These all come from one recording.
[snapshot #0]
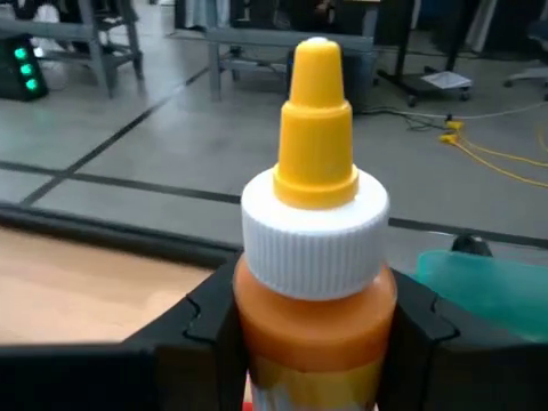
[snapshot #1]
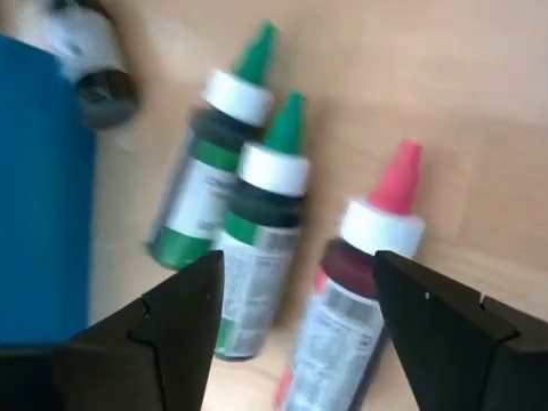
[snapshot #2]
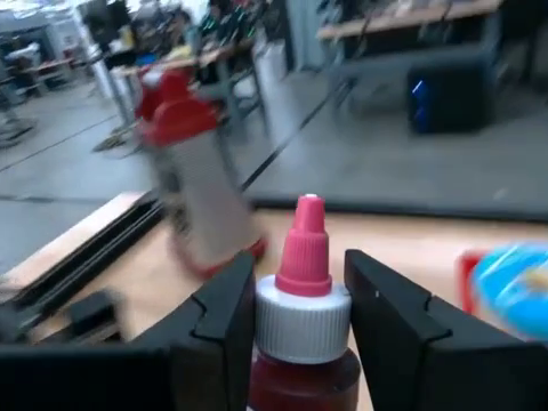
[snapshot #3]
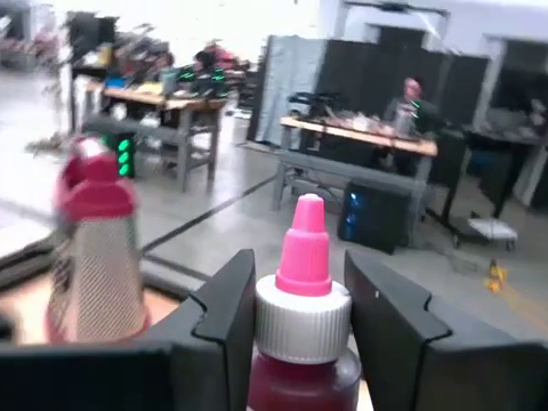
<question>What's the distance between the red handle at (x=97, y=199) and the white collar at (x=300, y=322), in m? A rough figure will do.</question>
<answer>0.4</answer>
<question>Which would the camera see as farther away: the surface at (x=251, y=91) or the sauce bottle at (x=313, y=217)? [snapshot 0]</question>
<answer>surface at (x=251, y=91)</answer>
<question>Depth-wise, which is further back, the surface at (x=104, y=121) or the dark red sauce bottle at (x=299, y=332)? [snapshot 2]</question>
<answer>surface at (x=104, y=121)</answer>
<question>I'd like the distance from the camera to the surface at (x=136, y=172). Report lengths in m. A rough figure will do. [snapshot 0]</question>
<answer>2.0</answer>
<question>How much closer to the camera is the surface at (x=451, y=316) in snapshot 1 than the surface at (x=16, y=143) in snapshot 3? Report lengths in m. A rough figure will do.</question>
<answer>3.9</answer>
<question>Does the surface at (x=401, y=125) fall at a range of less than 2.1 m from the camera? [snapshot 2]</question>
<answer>Nope</answer>
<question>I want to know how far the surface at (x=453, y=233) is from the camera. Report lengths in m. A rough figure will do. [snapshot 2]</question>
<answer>0.5</answer>
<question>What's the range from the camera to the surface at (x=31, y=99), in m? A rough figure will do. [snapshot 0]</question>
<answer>2.9</answer>
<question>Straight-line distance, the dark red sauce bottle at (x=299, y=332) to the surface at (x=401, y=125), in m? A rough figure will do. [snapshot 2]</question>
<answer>3.2</answer>
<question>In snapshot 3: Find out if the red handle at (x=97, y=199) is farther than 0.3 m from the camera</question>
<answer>Yep</answer>
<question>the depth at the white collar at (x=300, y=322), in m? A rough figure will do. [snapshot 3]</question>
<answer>0.1</answer>
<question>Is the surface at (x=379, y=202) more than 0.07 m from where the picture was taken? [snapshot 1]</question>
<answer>Yep</answer>
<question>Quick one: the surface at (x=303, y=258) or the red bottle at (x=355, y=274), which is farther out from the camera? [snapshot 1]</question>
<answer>surface at (x=303, y=258)</answer>
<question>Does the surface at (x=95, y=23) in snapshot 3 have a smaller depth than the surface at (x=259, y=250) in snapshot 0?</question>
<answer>Nope</answer>
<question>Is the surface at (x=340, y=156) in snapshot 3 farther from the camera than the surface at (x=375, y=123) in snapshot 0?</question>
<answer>Yep</answer>
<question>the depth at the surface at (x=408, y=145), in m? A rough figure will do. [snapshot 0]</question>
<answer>2.4</answer>
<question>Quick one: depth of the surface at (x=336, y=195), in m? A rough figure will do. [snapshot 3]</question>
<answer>3.4</answer>
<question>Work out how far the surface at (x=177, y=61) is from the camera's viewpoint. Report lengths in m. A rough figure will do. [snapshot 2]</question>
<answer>3.3</answer>
